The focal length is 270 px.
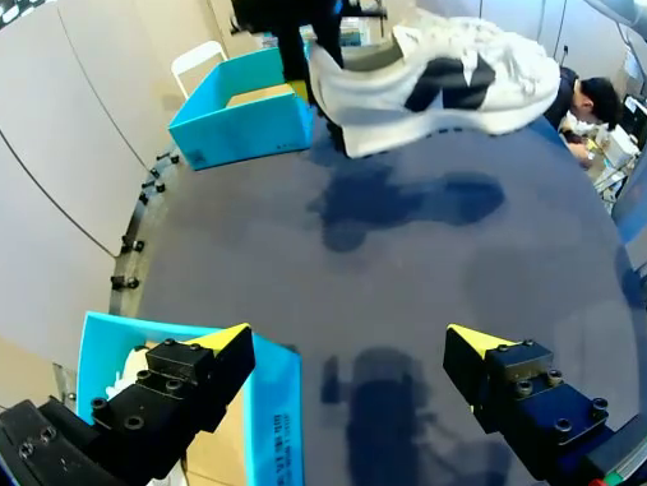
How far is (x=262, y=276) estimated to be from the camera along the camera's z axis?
0.417 meters

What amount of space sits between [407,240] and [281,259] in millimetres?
200

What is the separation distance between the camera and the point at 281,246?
0.438 m

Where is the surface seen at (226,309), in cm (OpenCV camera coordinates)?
(-15.4, 10.5, 39.9)

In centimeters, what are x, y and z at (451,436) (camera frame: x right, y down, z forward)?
(15.0, 24.8, 24.6)

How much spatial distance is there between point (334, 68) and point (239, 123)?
352mm

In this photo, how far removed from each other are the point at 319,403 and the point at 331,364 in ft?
0.187

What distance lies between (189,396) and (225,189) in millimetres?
533

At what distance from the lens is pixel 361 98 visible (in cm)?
21.3

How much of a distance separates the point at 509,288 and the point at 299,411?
0.340 m

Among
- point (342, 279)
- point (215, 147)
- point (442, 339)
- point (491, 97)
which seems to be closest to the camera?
point (491, 97)

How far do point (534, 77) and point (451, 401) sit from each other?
0.383 metres

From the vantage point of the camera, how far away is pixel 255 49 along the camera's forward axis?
2.153 meters

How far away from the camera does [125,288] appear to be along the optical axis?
4.774ft

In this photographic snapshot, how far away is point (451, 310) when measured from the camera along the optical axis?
0.332 metres

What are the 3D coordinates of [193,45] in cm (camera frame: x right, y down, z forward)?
(-139.8, -195.6, 196.0)

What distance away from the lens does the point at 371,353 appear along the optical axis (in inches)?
12.87

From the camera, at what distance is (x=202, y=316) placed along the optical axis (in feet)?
1.309

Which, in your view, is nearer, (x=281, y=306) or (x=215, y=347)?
(x=215, y=347)

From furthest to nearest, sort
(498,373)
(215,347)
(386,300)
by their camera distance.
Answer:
(386,300)
(215,347)
(498,373)

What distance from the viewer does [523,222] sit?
36.8cm

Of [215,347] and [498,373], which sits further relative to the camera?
[215,347]

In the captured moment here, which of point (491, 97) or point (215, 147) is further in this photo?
point (215, 147)
